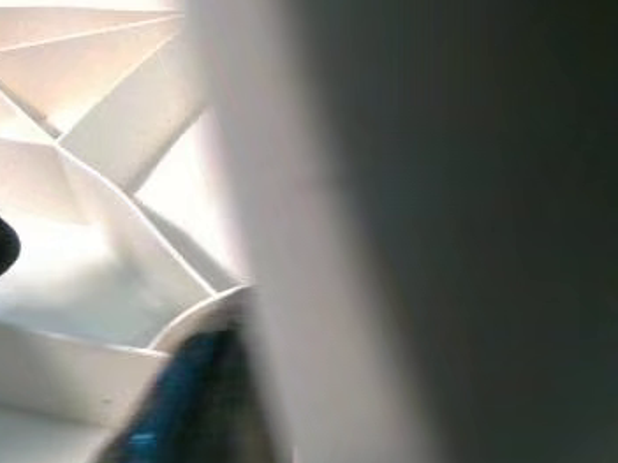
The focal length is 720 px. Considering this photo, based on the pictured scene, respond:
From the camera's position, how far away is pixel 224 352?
0.07 meters

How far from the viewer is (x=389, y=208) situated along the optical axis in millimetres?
101

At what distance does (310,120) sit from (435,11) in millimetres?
26

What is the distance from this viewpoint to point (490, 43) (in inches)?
3.46

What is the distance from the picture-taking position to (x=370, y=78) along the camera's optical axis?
0.319 feet

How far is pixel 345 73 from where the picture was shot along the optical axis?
0.10 meters

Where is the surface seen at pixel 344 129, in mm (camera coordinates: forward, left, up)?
(102, -5, 15)

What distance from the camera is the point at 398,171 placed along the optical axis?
98 mm

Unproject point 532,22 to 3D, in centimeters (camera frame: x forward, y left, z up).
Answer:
(8.5, -2.8, 2.6)

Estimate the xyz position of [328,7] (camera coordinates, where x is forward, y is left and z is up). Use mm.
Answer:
(97, -3, 31)

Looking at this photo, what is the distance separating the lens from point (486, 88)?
0.09 meters

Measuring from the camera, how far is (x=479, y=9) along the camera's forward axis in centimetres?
8.7

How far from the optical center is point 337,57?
0.10 metres
